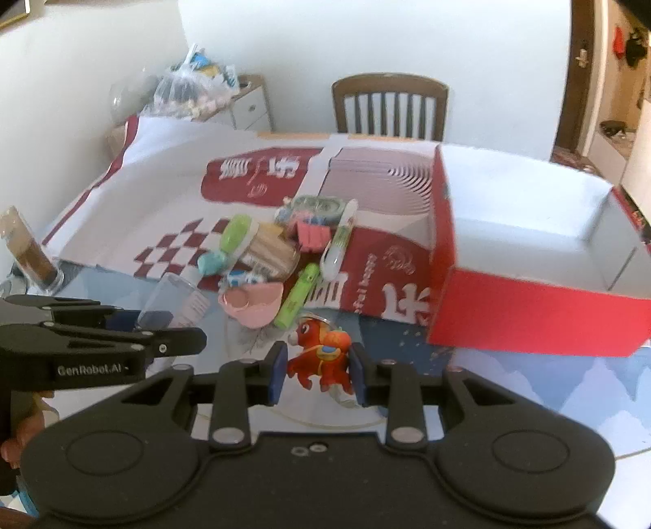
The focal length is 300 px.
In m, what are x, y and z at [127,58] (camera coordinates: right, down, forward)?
(-0.694, -0.798, 0.716)

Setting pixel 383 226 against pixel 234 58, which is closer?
pixel 383 226

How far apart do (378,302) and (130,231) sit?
0.445 m

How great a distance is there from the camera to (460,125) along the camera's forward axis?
1031 mm

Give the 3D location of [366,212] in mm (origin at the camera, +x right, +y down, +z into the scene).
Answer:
(65, -89, 405)

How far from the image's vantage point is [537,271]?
0.305 metres

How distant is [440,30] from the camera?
2.502 feet

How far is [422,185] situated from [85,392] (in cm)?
55.1

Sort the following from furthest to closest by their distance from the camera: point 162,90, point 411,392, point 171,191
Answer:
point 162,90, point 171,191, point 411,392

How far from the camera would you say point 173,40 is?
0.891 m

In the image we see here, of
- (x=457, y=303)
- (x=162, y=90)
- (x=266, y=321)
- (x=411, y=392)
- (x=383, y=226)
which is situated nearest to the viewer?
(x=411, y=392)

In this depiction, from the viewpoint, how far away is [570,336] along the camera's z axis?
20.4 cm

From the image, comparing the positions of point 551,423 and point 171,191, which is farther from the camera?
point 171,191

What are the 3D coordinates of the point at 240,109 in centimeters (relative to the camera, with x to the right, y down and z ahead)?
(-29.2, -63.0, 98.4)

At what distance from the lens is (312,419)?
240mm

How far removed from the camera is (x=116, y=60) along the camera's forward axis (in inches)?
26.39

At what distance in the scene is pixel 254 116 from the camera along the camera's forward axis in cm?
108.8

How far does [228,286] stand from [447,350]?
243 millimetres

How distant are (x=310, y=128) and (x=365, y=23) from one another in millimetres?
543

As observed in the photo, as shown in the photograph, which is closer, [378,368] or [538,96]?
[378,368]

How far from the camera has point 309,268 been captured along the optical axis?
0.332 meters

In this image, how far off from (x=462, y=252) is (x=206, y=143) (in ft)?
2.121

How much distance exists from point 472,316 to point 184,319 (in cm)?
21.7
